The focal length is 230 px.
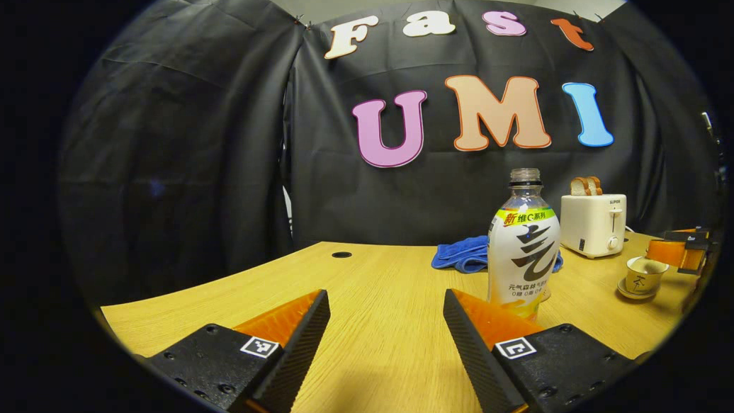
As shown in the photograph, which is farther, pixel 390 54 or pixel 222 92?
pixel 390 54

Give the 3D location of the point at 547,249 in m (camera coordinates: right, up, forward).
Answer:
(0.146, -0.044, 0.140)

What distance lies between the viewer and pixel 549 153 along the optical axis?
0.63 m

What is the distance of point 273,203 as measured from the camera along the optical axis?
938 mm

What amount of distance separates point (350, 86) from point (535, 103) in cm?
83.6

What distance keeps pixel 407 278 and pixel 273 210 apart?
2.313 ft

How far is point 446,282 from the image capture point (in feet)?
1.34

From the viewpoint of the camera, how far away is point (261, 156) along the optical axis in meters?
0.88

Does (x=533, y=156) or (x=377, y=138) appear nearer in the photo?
(x=533, y=156)

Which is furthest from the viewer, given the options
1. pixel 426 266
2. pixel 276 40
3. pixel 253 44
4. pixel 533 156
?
pixel 276 40

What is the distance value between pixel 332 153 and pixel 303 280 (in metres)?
0.66

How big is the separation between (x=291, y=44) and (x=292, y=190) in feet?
3.43

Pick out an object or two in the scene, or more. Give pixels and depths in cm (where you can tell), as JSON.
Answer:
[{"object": "bottle", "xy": [523, 247], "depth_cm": 14.8}, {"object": "teacup", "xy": [645, 276]}]

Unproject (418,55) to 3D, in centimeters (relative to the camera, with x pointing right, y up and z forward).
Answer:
(21.6, 78.2, 80.2)

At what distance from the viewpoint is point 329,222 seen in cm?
96.9

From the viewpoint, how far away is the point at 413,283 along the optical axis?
1.380 ft

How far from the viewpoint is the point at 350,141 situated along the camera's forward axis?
3.085ft

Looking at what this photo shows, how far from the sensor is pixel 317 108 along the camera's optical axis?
0.99m
